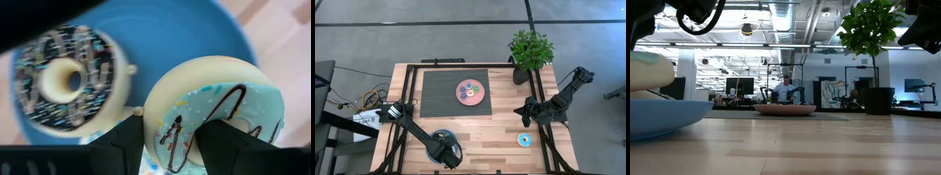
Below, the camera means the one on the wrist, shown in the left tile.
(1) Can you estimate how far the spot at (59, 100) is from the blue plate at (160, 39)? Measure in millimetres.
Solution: That's roughly 91 millimetres.
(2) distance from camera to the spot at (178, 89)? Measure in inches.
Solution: The depth is 3.1 inches.
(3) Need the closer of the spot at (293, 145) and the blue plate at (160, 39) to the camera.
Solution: The blue plate at (160, 39), I think.
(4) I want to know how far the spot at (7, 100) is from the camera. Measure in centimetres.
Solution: Its depth is about 17.2 centimetres.
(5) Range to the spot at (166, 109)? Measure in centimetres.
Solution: 7.8 centimetres from the camera.
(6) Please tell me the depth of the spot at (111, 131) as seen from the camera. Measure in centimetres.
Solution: The depth is 7.1 centimetres.
